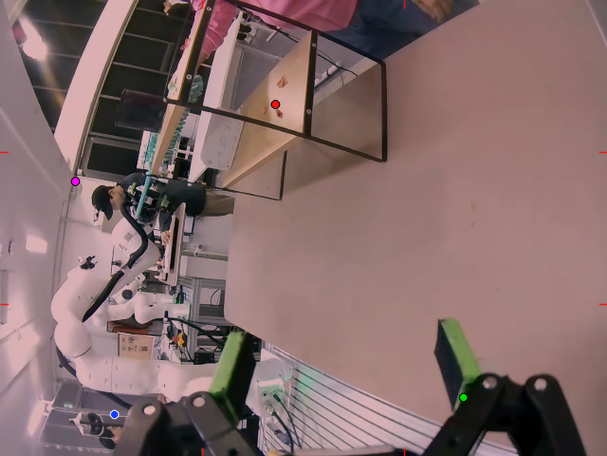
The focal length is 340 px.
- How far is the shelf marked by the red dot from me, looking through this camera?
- Approx. 59 centimetres.
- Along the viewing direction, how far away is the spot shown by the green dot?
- Approx. 9 centimetres.
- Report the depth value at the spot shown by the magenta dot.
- Approx. 442 centimetres.
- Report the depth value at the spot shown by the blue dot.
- Approx. 415 centimetres.
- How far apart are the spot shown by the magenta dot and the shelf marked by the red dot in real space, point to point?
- Approx. 522 centimetres.
